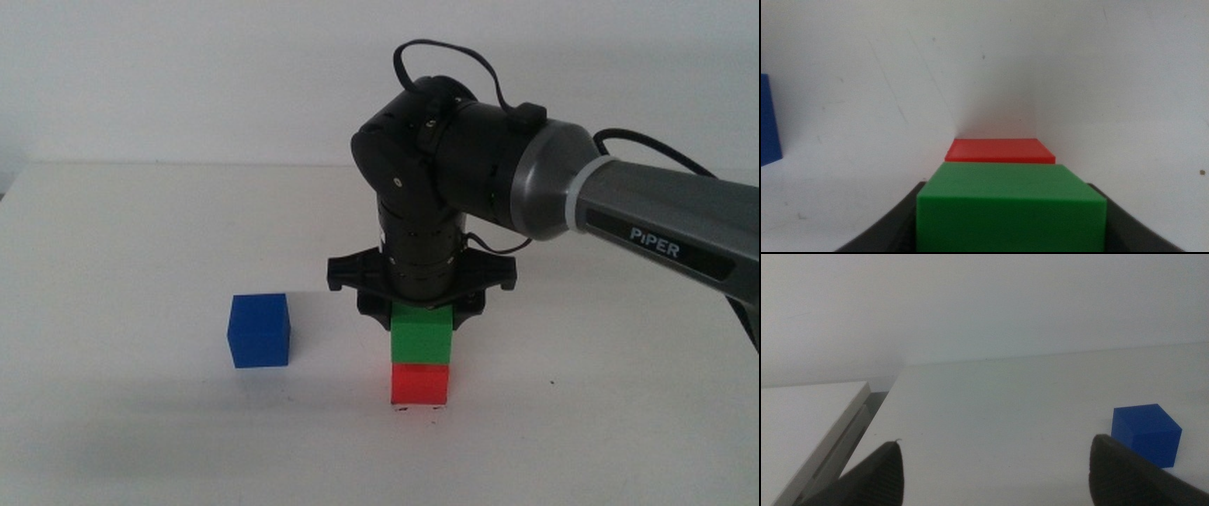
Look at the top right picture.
Which is at less depth: the red cube located at (1001, 151) or the green cube located at (1011, 208)?
the green cube

10cm: is the spot at (842, 171) farther than that from the camera? Return a boolean.
true

The spot at (956, 147): more than 40cm from the lens or not? Return a boolean.
false

Using depth, how far is the green cube located at (1011, 208) from the red cube located at (1001, 151)? [centimetres]
7.1cm

